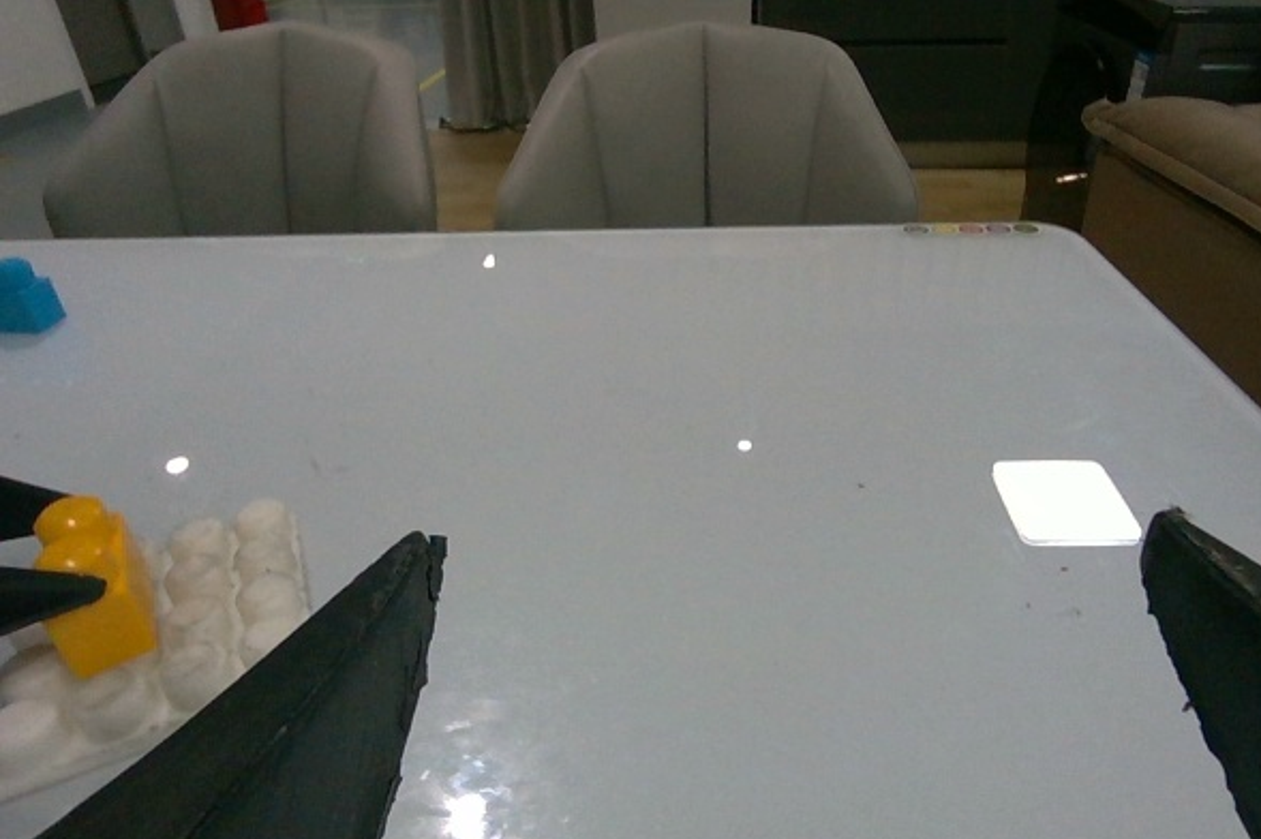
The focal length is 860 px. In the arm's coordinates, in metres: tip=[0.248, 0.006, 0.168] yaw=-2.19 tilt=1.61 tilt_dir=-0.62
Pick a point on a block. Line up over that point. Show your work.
Block: pixel (103, 632)
Where the gripper would land: below the picture
Error right in the picture ≈ -0.264 m
Error up in the picture ≈ 0.184 m
Picture right, in the arm's axes = (cos(yaw), sin(yaw)) = (cos(-2.19), sin(-2.19)) = (-0.580, -0.814)
Picture up, in the arm's axes = (-sin(yaw), cos(yaw)) = (0.814, -0.580)
Move = error right · picture right + error up · picture up = -0.264 · (-0.580, -0.814) + 0.184 · (0.814, -0.580) = (0.303, 0.108) m
Goal = tip + move = (0.248, 0.006) + (0.303, 0.108) = (0.551, 0.114) m
Length of the move = √(0.303² + 0.108²) = 0.322 m
Lined up already (within 0.02 m)? 0.322 ≥ 0.02, so no
